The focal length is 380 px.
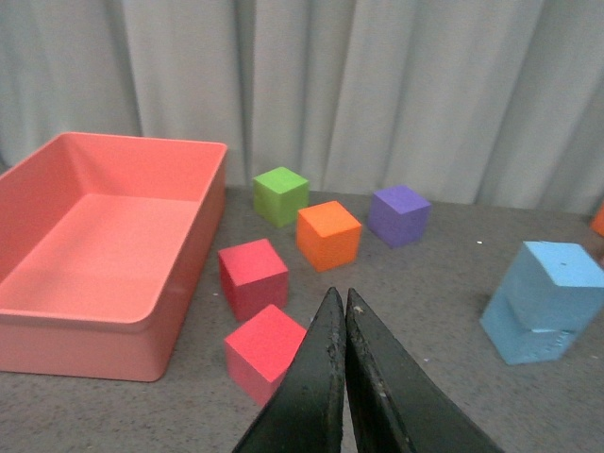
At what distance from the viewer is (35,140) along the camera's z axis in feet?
2.120

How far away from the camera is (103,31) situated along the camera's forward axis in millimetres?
536

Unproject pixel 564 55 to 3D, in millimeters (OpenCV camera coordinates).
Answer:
(366, -246, 519)

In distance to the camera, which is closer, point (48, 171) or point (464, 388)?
point (464, 388)

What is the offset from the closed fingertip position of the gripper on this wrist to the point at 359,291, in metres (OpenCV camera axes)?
(0.061, 0.055, 0.367)

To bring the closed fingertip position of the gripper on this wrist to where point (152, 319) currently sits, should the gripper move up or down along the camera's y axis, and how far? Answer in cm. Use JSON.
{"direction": "down", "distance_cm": 5.2}

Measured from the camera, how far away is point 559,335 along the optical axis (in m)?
0.369

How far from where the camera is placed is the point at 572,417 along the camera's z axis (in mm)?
353

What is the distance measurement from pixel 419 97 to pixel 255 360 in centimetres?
45.7

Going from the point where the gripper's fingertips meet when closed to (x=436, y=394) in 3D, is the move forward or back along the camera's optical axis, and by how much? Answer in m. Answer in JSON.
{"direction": "back", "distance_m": 0.037}

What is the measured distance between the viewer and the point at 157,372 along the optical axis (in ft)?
1.127

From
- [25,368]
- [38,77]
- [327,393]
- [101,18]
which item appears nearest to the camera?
[327,393]

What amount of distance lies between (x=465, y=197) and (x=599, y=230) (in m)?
0.213

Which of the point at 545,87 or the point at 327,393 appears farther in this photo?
the point at 545,87

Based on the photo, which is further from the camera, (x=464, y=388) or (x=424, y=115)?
(x=424, y=115)

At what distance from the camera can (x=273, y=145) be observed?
0.607 metres

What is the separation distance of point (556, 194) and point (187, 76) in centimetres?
65.0

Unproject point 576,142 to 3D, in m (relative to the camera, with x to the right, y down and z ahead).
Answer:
(0.445, -0.145, 0.605)

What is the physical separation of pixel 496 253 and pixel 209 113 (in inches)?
19.08

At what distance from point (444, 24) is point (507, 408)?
0.475m

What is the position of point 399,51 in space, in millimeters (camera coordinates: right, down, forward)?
(135, -249, 515)

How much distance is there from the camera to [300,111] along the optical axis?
1.912ft

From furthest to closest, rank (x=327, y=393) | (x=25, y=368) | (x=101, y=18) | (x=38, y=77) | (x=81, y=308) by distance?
(x=38, y=77) > (x=101, y=18) > (x=81, y=308) > (x=25, y=368) > (x=327, y=393)

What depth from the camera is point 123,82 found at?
0.584 meters

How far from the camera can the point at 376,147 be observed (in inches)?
23.78

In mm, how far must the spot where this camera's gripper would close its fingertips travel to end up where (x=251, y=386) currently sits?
264

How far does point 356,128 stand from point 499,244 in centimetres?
28.2
